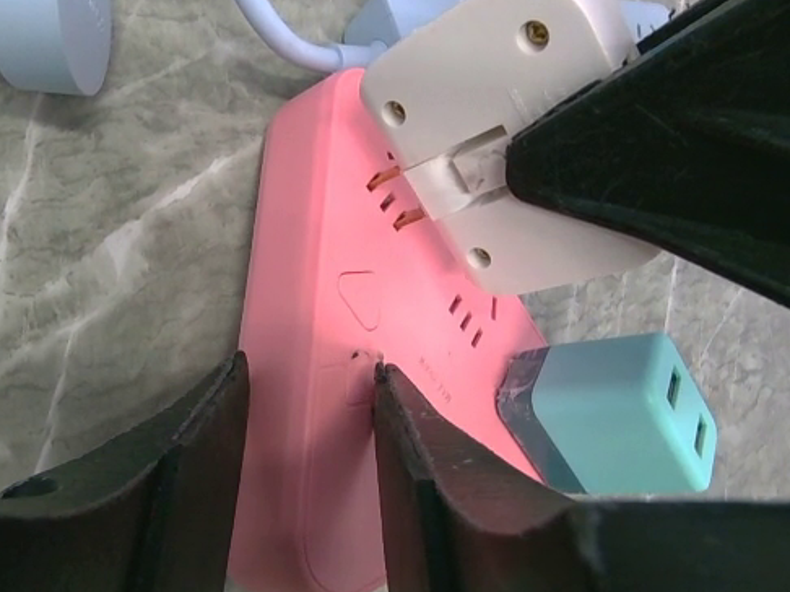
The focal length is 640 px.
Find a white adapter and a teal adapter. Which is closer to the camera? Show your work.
White adapter: at (542, 33), depth ≈ 11.8 cm
Teal adapter: at (610, 417), depth ≈ 16.0 cm
Compare the depths: 11.8 < 16.0
Closer to the camera: white adapter
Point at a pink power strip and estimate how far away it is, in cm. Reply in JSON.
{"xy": [350, 293], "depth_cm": 15.2}
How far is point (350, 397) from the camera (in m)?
0.145
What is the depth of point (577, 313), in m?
0.269
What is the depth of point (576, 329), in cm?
26.7
